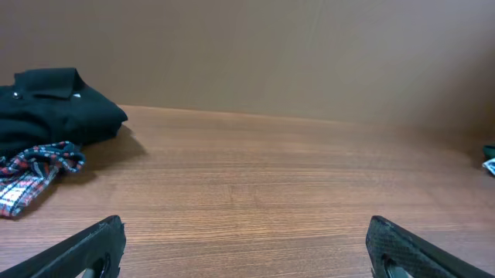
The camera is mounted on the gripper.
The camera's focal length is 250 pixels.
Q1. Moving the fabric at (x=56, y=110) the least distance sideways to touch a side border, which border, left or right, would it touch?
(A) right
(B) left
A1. B

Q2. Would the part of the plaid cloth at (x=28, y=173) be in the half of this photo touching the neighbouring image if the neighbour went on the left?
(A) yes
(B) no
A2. A

